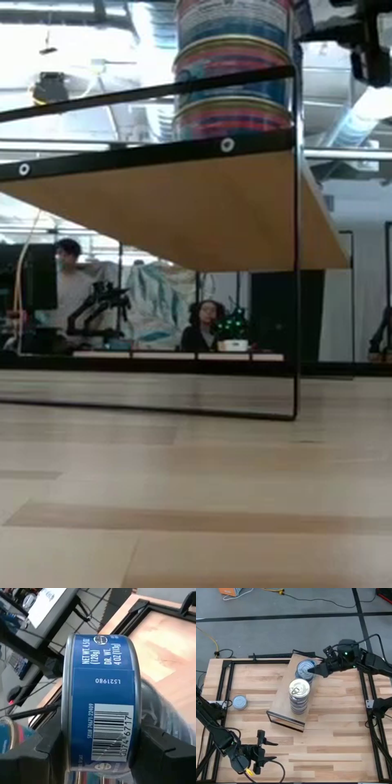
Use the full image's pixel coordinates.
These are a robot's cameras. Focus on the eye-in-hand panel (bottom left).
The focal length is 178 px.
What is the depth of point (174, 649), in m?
0.490
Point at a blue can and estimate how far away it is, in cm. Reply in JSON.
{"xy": [100, 697], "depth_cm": 7.9}
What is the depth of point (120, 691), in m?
0.079
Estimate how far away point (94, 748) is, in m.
0.083
